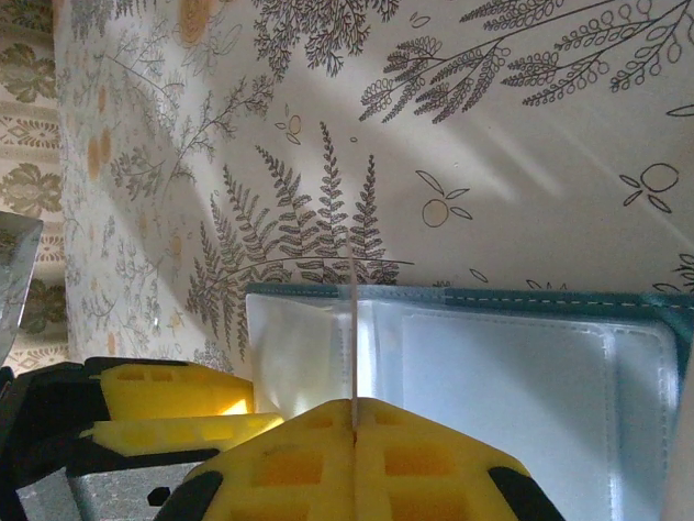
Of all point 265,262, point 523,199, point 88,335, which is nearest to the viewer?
point 523,199

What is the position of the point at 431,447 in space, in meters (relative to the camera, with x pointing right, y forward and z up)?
(0.014, 0.071, -0.031)

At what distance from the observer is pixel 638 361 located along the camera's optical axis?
0.266 ft

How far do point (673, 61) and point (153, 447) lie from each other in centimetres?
15.7

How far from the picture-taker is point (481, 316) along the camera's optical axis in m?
0.105

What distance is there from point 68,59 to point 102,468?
458 millimetres

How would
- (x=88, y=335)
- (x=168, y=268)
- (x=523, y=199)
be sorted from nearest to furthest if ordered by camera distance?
(x=523, y=199) → (x=168, y=268) → (x=88, y=335)

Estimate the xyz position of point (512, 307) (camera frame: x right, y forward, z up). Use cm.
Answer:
(4.0, 10.2, -1.1)

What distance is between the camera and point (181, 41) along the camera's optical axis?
23.3 centimetres

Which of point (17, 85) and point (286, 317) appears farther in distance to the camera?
point (17, 85)

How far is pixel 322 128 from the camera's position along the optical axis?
15.2 cm

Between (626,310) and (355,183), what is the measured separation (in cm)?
8.6

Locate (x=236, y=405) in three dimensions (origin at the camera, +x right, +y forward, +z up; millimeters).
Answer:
(-46, 178, -60)

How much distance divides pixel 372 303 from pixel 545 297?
2.10 inches

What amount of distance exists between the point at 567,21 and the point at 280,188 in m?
0.112

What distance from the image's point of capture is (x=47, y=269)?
539 mm

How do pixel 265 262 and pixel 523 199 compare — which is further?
pixel 265 262

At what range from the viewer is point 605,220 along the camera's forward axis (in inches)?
3.49

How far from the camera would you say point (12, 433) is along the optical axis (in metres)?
0.123

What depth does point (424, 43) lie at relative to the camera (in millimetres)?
119

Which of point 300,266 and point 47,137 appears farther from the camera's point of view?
point 47,137

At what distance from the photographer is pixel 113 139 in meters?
0.330

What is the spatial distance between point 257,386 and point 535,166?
0.434 feet
